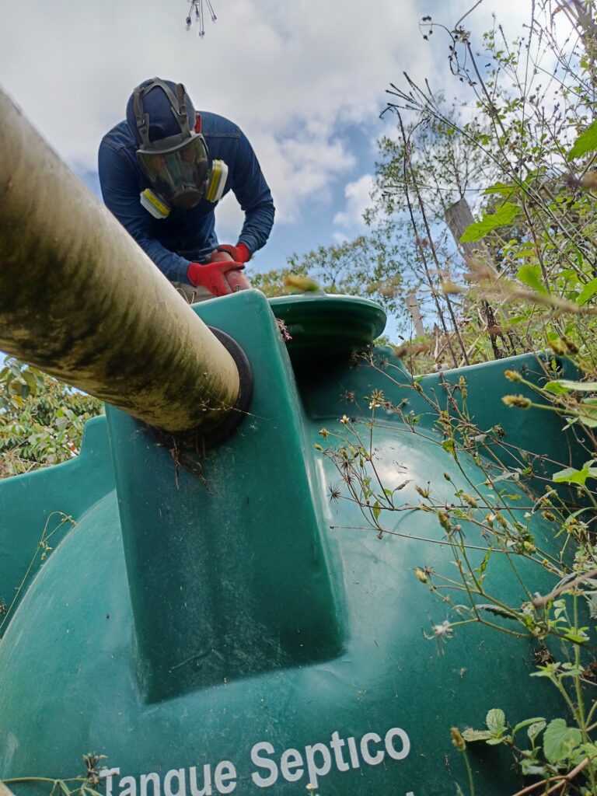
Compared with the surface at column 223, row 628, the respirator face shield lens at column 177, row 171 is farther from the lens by 4.0 feet.
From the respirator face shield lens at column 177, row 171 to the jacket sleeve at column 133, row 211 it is 0.6 feet.
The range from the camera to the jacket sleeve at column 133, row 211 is 9.6 feet.
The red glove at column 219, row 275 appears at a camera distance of 8.9 feet.
